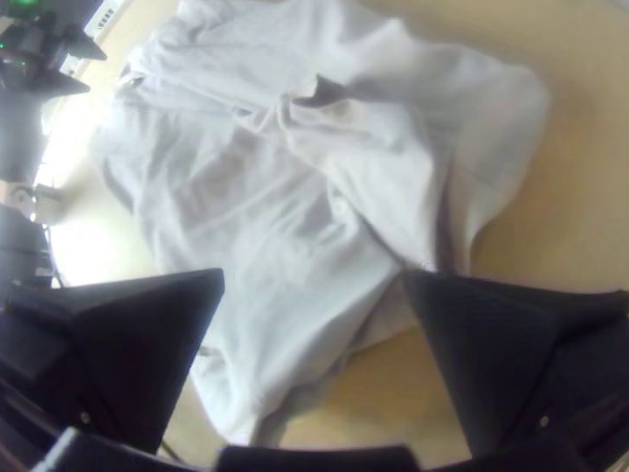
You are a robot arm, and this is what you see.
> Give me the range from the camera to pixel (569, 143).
0.172 metres
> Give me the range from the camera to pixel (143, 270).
0.313 metres
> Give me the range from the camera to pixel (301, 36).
0.245 metres
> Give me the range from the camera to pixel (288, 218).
0.242 metres
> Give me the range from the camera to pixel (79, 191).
0.403 metres
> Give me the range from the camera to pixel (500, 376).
0.057 metres
